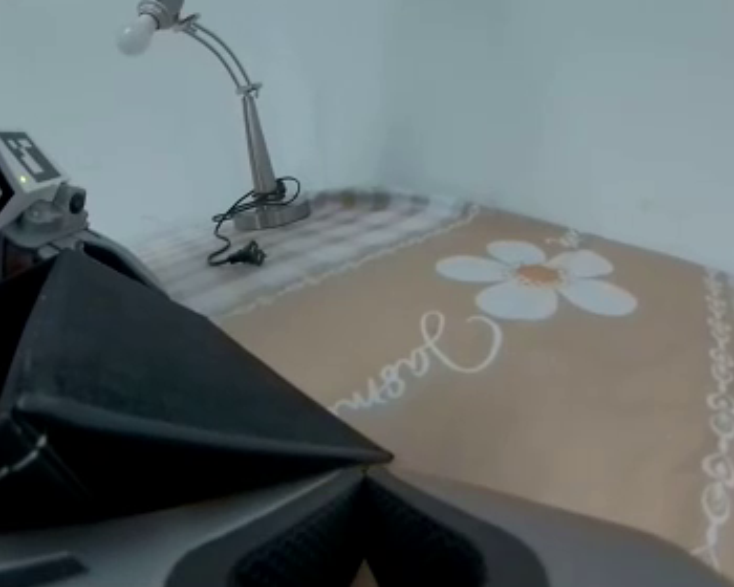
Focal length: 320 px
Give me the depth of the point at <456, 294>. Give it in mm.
Depth: 249 mm.
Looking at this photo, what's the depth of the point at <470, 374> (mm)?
The camera is 164 mm from the point at <470, 374>.
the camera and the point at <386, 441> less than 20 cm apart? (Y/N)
Y.
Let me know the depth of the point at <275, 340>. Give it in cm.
Looks like 21.2 cm.
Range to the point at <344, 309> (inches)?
About 9.6 in.
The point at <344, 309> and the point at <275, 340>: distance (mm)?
Straight line: 60 mm.
